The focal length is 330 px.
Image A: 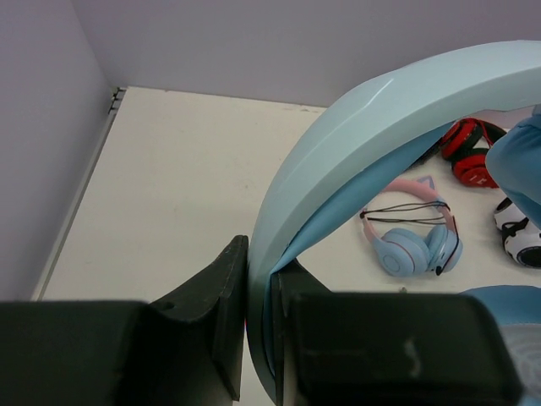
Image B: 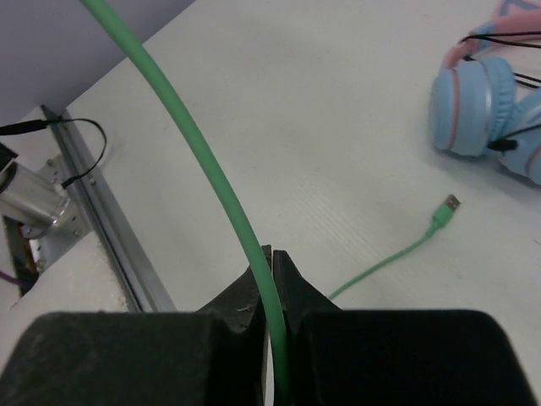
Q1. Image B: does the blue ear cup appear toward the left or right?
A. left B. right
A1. B. right

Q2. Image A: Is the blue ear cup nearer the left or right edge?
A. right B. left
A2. A. right

